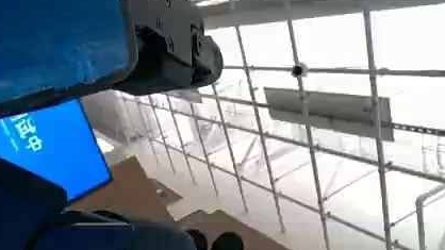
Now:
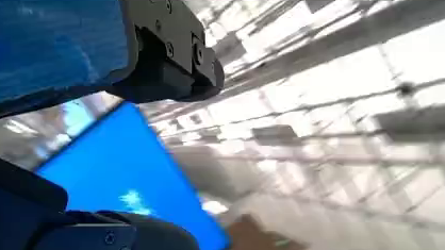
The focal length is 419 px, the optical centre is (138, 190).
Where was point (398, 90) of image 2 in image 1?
[292, 70]
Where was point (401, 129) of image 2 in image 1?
[284, 107]
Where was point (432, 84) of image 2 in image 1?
[321, 71]
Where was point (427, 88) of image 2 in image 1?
[316, 74]
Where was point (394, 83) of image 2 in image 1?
[293, 61]
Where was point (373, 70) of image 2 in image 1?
[277, 45]
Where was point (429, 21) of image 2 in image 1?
[334, 11]
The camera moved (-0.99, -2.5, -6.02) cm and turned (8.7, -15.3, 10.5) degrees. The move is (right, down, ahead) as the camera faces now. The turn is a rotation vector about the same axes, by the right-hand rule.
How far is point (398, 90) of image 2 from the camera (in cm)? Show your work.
Same point in image 1: (292, 70)
Lens distortion: small
With the camera's turn undone = (292, 70) rotated by (-8.7, 15.3, -10.5) degrees = (404, 86)
Shift in x = 404 - 398 = 6 px, too small to triangulate
Depth by eye ~ 297.1 cm
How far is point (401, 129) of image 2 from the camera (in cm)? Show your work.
Same point in image 1: (284, 107)
Lens distortion: small
With the camera's turn undone = (284, 107) rotated by (-8.7, 15.3, -10.5) degrees = (405, 126)
Shift in x = 405 - 401 = 4 px, too small to triangulate
Depth by eye ~ 317.9 cm
